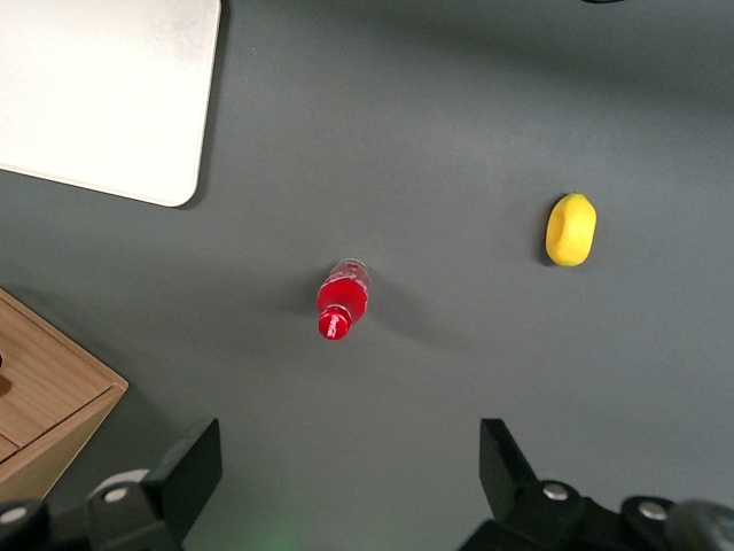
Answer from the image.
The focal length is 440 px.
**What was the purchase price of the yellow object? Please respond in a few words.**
Cannot be determined from the photo.

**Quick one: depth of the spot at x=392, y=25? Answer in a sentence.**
In camera coordinates, the spot at x=392, y=25 has a depth of 50.8 cm.

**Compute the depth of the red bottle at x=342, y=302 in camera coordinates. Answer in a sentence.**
The red bottle at x=342, y=302 lies at roughly 42.1 cm from the camera.

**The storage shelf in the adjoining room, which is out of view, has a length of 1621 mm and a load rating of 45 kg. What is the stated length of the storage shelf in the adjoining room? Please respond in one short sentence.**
The stated length of the storage shelf is 1621 mm.

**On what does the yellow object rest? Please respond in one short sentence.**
The yellow object rests on a plain grey surface.

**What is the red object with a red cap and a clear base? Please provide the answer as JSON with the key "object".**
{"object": "bottle"}

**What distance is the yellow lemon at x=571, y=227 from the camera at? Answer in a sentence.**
The yellow lemon at x=571, y=227 sits 50.4 cm from the camera.

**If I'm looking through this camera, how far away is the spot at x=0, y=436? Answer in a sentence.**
The photo places the spot at x=0, y=436 at a depth of 43.6 cm.

